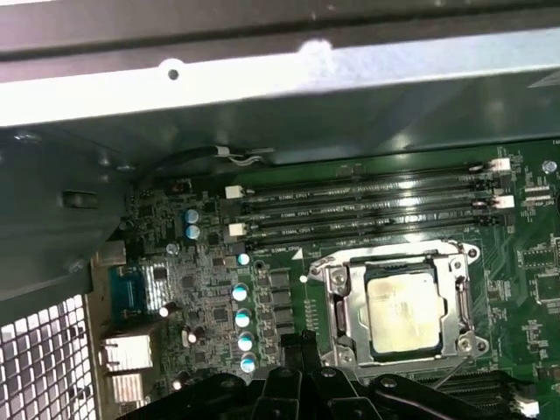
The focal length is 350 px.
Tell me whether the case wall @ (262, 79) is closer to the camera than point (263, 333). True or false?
true

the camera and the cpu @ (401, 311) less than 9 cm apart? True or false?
false

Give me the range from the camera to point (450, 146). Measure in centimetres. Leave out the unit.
20.3

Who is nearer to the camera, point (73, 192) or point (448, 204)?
point (73, 192)

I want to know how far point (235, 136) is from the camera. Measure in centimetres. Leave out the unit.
13.9

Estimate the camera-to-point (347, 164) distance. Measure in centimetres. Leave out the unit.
20.4

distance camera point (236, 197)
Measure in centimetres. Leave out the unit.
18.8

